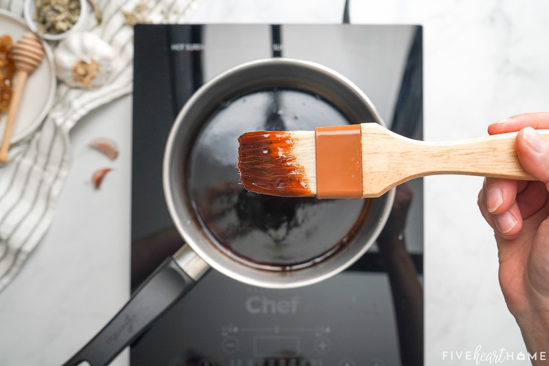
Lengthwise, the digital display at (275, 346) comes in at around 34 millimetres.
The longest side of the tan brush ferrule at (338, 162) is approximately 41 millimetres.
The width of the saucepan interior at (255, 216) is 168 millimetres.
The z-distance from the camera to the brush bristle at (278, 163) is 267 millimetres.
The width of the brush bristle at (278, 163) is 37 millimetres.
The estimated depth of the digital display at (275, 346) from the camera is 347 millimetres.
